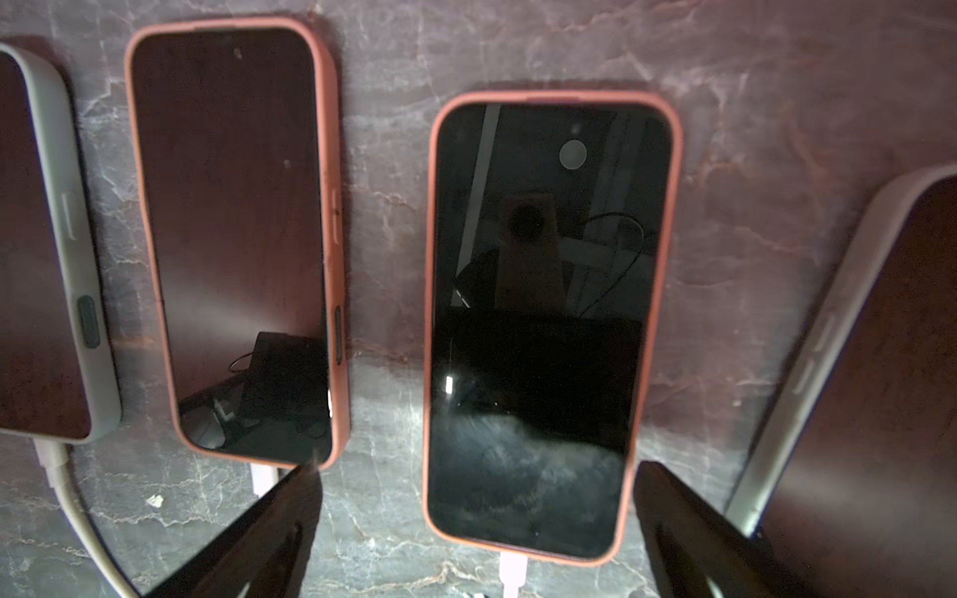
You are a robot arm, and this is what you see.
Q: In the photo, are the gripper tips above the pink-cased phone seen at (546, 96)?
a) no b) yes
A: a
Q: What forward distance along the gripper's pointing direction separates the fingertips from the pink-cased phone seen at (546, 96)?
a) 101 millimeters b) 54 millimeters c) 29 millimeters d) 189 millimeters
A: b
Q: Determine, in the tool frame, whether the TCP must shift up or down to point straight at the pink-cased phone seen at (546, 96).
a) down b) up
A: b
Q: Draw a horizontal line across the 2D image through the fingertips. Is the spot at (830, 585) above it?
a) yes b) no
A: b
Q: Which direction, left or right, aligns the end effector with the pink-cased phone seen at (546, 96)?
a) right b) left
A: a
